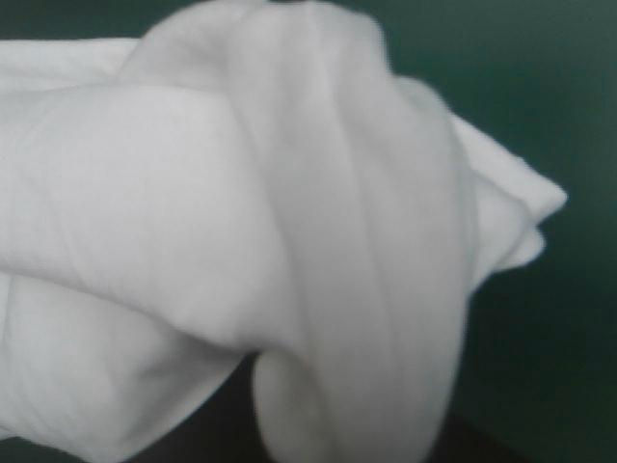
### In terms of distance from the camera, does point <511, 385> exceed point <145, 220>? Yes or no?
yes

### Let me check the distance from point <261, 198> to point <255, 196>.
roughly 1 millimetre

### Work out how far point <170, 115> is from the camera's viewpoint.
roughly 86 millimetres

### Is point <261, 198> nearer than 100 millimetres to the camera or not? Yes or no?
yes

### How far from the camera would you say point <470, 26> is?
roughly 98 millimetres

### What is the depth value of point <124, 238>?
roughly 84 millimetres

